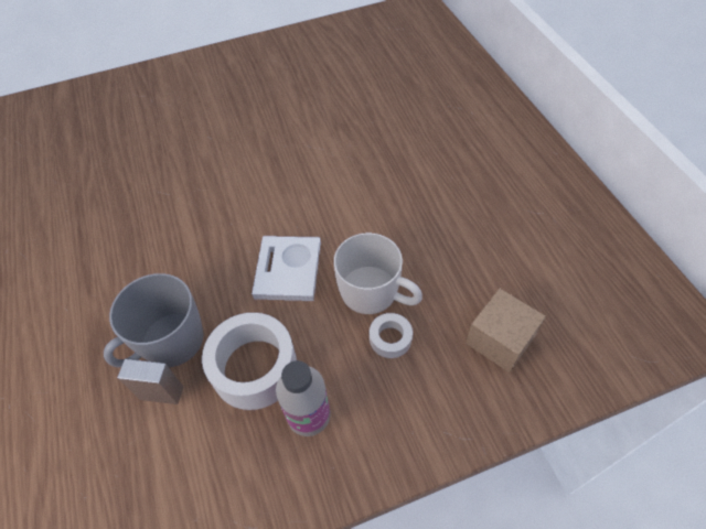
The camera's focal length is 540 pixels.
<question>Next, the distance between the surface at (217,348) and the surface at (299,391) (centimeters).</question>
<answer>15.4 cm</answer>
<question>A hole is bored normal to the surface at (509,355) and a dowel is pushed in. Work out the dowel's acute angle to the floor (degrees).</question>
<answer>1 deg</answer>
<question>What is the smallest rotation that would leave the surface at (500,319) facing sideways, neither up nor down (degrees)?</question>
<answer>90 deg</answer>
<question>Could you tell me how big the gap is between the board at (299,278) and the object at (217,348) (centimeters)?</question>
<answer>4.7 cm</answer>
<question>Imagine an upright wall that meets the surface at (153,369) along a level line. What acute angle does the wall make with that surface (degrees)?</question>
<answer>90 deg</answer>
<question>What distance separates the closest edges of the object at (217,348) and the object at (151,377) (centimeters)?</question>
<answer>3.6 cm</answer>
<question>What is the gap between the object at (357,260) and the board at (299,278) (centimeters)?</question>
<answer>3.3 cm</answer>
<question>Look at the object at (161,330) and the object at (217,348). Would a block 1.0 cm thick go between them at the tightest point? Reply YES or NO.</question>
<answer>YES</answer>
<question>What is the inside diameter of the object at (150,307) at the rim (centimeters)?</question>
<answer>9.1 cm</answer>
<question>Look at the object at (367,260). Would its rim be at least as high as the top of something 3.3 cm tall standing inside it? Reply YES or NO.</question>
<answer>YES</answer>
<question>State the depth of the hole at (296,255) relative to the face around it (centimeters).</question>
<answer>0.7 cm</answer>
